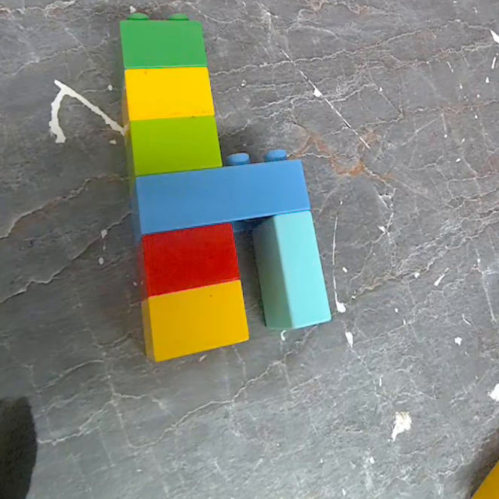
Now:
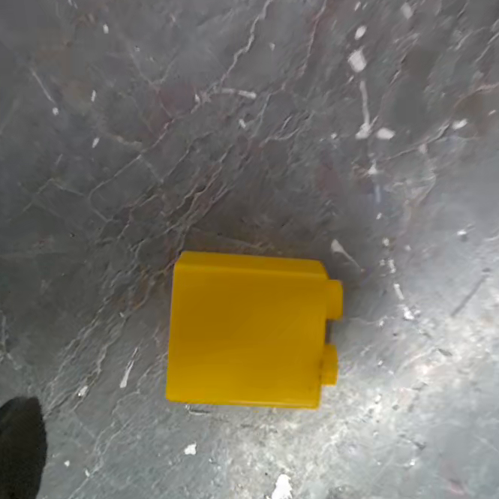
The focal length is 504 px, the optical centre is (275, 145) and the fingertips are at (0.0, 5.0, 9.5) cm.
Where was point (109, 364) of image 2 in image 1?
[433, 268]
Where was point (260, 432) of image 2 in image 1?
[493, 351]
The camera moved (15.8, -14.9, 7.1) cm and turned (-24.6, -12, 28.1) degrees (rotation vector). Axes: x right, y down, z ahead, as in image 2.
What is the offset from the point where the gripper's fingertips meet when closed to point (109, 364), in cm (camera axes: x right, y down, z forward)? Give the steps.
Match in image 1: (433, 268)
Lens distortion: small
With the camera's turn undone = (433, 268) rotated by (24.6, 12, -28.1) degrees = (551, -72)
Shift in x = 551 - 109 = 442 px
Pixels from centre = 551 - 275 = 276 px
Depth = (focal length * move right - pixels from centre * move ahead) / shift = (504 * 15.8 - 276 * 7.1) / 442 = (7963.2 - 1959.6) / 442 = 6003.6 / 442 = 13.6 cm
Right of the camera ~ -4.5 cm
Down from the camera ~ 5.5 cm
Offset = (right, down, depth) - fingertips = (-4.5, 5.5, 13.6) - (0.0, 5.0, 9.5) = (-4.5, 0.5, 4.1) cm
Would the fingertips close on that exact spot? no
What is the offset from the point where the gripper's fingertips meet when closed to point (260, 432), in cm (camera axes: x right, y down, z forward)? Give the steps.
Match in image 1: (493, 351)
Lens distortion: small
With the camera's turn undone = (493, 351) rotated by (24.6, 12, -28.1) degrees = (647, -21)
Shift in y = -21 - 432 = -453 px
Pixels from centre = -21 - 145 = -166 px
Depth = (focal length * move down - pixels from centre * move ahead) / shift = (504 * (-14.9) - (-166) * 7.1) / (-453) = (-7509.6 - (-1178.6)) / (-453) = -6331 / (-453) = 14.0 cm
Right of the camera ~ -0.4 cm
Down from the camera ~ 7.5 cm
Offset = (right, down, depth) - fingertips = (-0.4, 7.5, 14.0) - (0.0, 5.0, 9.5) = (-0.4, 2.5, 4.5) cm
Would the fingertips close on that exact spot? no
